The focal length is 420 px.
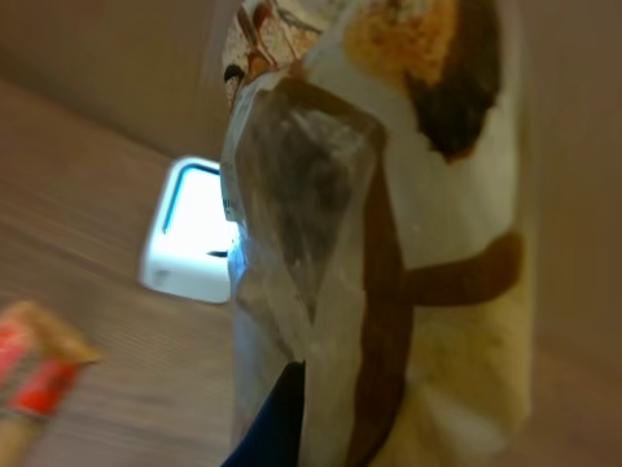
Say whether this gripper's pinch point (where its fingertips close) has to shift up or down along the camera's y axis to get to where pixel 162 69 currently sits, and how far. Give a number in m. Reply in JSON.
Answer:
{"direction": "up", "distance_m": 0.205}

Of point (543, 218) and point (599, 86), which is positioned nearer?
point (599, 86)

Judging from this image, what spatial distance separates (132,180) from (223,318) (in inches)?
7.24

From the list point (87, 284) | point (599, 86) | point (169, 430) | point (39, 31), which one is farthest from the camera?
point (39, 31)

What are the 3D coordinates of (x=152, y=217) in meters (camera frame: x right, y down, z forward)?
(-0.170, -0.018, 0.453)

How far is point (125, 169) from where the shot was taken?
469 millimetres

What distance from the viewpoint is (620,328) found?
52.2cm

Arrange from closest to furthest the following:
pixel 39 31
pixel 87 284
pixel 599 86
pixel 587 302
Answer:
pixel 599 86, pixel 87 284, pixel 39 31, pixel 587 302

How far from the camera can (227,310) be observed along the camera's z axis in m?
0.434

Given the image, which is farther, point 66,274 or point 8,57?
point 8,57

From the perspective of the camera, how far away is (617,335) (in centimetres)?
53.1

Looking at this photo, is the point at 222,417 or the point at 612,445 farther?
the point at 612,445

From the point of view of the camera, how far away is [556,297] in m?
0.511

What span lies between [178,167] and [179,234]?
0.063m

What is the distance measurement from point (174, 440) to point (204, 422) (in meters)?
0.028

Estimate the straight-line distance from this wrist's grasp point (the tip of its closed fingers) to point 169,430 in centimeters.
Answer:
32.5

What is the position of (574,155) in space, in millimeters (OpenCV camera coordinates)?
(231, -69, 363)

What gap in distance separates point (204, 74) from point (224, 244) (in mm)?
176

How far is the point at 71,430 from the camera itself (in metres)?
0.338

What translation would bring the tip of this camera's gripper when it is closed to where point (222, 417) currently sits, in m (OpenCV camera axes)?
(-0.082, 0.134, 0.290)

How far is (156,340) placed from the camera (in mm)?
395

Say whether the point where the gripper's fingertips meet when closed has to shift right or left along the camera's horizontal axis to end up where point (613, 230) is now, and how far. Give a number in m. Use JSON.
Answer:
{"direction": "right", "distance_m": 0.301}

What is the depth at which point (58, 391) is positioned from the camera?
1.112 ft

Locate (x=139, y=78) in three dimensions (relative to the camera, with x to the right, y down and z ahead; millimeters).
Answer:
(-186, -168, 454)

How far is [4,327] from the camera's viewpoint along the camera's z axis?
0.303 m

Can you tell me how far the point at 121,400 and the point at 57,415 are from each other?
47mm

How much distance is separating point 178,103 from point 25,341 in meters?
0.281
